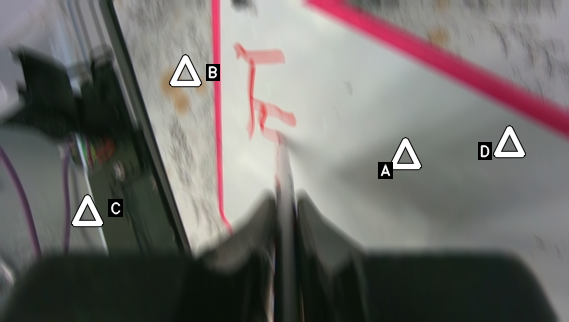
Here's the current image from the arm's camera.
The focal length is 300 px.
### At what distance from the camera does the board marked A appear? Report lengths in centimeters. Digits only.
14.0

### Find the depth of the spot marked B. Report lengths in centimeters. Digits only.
43.5

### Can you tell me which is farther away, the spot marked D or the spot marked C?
spot marked C

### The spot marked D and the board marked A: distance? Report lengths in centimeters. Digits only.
4.2

